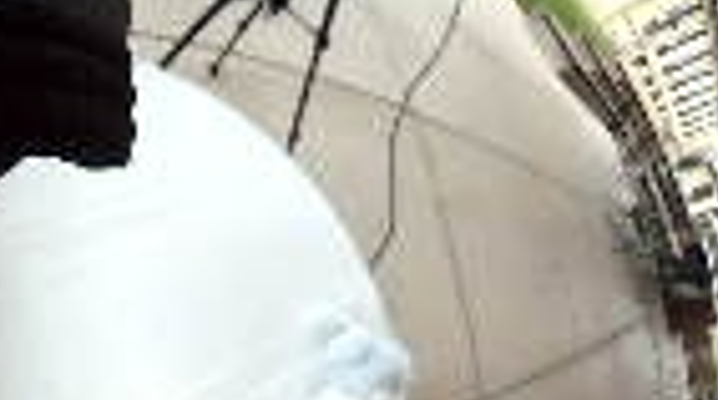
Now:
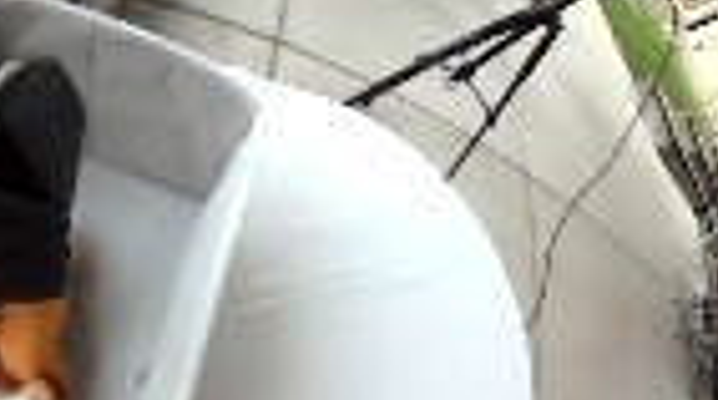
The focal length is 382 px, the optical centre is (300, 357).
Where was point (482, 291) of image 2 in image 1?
[288, 197]
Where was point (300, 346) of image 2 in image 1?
[10, 311]
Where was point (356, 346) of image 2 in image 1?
[89, 296]
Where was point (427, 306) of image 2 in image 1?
[196, 227]
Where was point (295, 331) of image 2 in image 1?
[3, 294]
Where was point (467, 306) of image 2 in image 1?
[265, 218]
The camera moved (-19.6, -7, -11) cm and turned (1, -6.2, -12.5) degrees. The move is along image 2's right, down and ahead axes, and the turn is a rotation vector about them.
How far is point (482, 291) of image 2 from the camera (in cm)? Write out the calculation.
Match in image 1: (288, 197)
Lens distortion: too large to triangulate
Depth by eye ~ 51.8 cm
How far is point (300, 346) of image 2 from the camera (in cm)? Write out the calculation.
Match in image 1: (10, 311)
Lens distortion: too large to triangulate
Depth by eye ~ 40.0 cm
